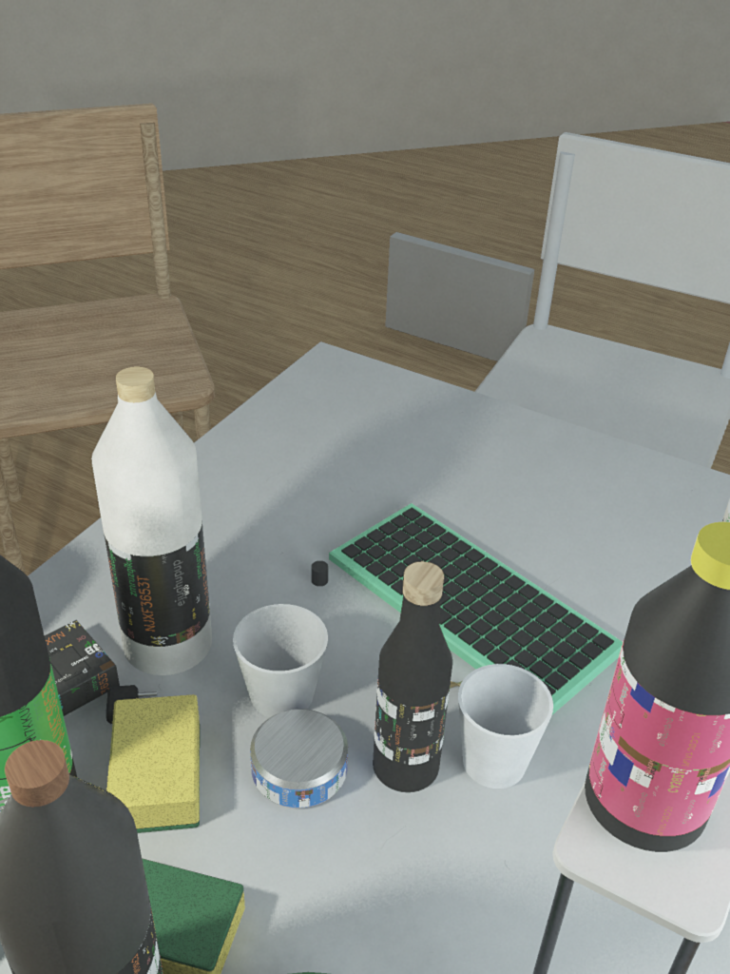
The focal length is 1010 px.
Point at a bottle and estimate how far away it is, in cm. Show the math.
Location: (153, 530)
Opposite edges: (103, 528), (200, 512)
Span in pixels = sqrt((200 - 103)^2 + (528 - 512)^2) = 98 px
Actual span ≈ 8.5 cm
Depth = focal length * actual span / span in pixels = 1010 * 8.5 / 98 = 87.6 cm
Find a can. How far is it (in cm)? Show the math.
Location: (298, 758)
Opposite edges: (298, 709), (298, 808)
Span in pixels = 808 - 709 = 99 px
Actual span ≈ 8.7 cm
Depth = focal length * actual span / span in pixels = 1010 * 8.7 / 99 = 88.8 cm
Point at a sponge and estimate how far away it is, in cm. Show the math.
Location: (157, 761)
Opposite edges: (153, 697), (153, 831)
Span in pixels = 831 - 697 = 134 px
Actual span ≈ 11.6 cm
Depth = focal length * actual span / span in pixels = 1010 * 11.6 / 134 = 87.4 cm
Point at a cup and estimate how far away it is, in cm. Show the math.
Location: (505, 713)
Opposite edges: (505, 665), (505, 787)
Span in pixels = 787 - 665 = 122 px
Actual span ≈ 10.5 cm
Depth = focal length * actual span / span in pixels = 1010 * 10.5 / 122 = 86.9 cm
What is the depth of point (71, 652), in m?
0.96
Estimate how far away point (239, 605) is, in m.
1.05
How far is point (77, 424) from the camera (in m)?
1.78
